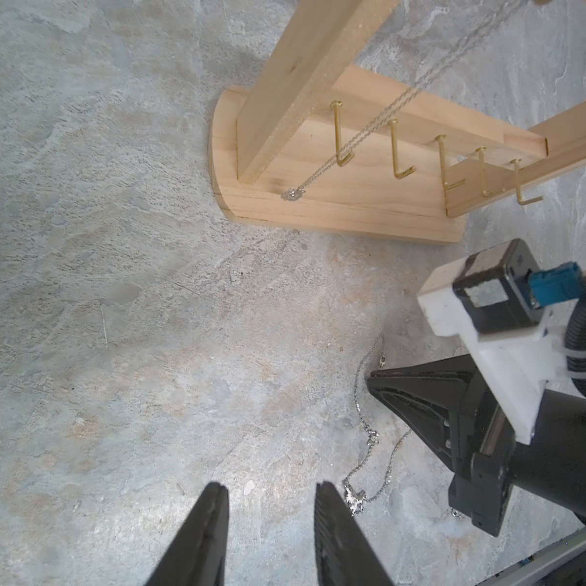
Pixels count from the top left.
Aiming the tool tip at the brass hook seen at [335, 104] without moving forward requires 3 centimetres right and 10 centimetres up.
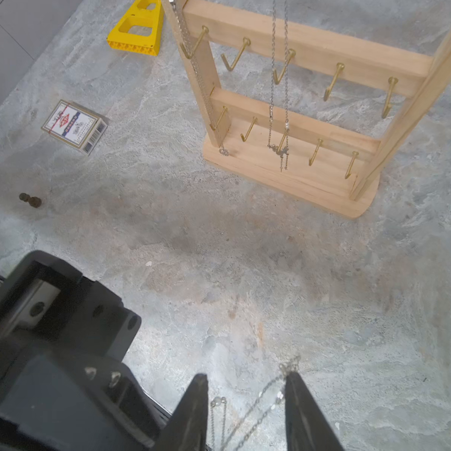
Aiming the tool tip at the jewelry display stand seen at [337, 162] without moving forward requires 13 centimetres right and 2 centimetres up.
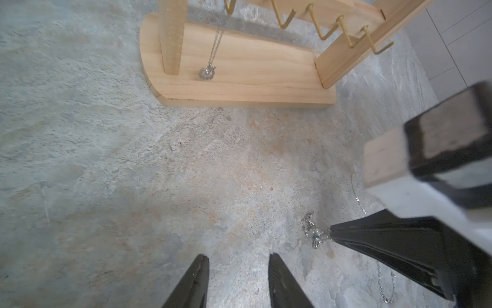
Aiming the tool tip at the brass hook seen at [291, 16] without moving forward requires 4 centimetres right and 12 centimetres up.
